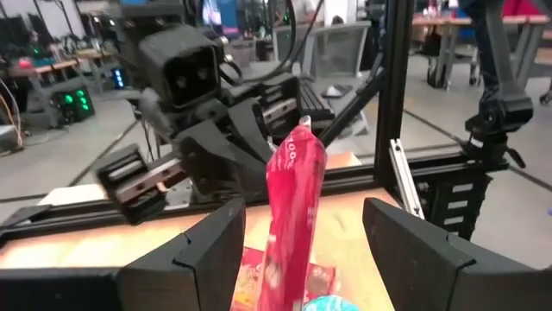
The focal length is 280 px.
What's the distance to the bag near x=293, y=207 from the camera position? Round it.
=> Somewhere near 14 centimetres.
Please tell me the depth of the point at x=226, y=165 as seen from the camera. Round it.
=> I'd estimate 20 centimetres.
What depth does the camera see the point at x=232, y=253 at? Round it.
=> 9 centimetres.
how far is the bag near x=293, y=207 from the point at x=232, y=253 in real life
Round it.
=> It's about 5 centimetres.
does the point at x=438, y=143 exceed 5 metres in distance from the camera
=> nope
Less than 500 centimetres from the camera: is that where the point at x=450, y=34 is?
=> yep
